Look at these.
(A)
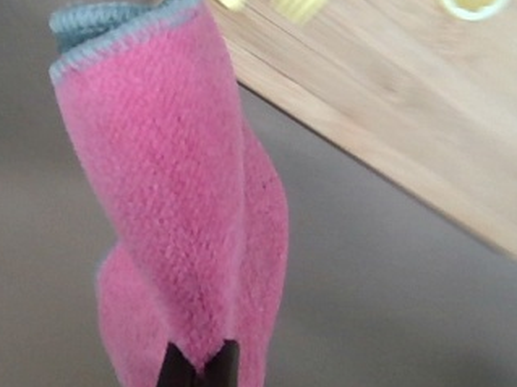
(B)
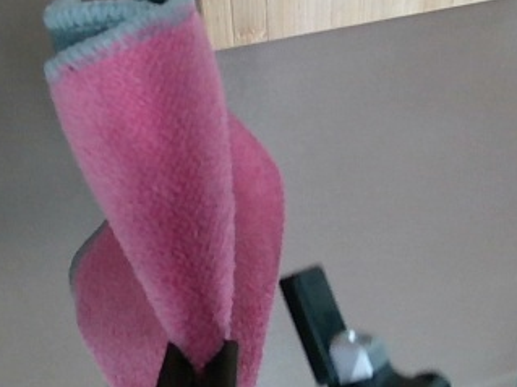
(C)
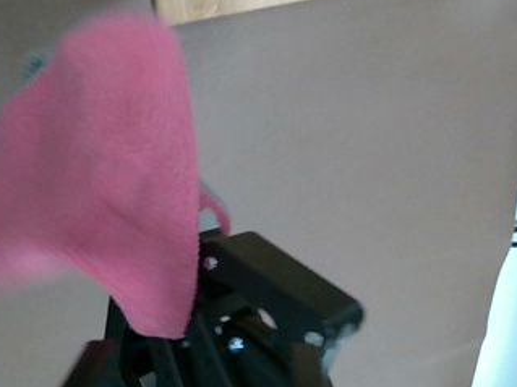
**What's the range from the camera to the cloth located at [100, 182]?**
18.1 cm

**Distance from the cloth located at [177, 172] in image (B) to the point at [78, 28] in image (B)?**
4.0 cm

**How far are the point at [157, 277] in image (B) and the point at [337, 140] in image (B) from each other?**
37.0 cm

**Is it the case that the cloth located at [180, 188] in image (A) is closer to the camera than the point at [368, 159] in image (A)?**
Yes

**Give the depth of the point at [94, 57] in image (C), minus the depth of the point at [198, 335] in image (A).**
4.0 cm

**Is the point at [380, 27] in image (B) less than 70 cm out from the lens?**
Yes

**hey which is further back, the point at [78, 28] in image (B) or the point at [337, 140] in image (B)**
The point at [337, 140] in image (B)

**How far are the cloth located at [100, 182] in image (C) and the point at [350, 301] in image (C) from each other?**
8.4 cm

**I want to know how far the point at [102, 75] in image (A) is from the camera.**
12.9 cm

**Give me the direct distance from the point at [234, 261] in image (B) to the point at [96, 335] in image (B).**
5.6 cm

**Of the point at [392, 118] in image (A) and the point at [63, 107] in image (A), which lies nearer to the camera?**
The point at [63, 107] in image (A)

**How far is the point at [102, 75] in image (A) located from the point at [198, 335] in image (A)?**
6.3 cm

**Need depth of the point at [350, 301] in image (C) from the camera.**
19.7 cm

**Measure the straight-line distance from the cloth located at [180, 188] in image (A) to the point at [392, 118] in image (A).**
31.0 cm

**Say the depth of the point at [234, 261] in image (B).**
15.4 cm

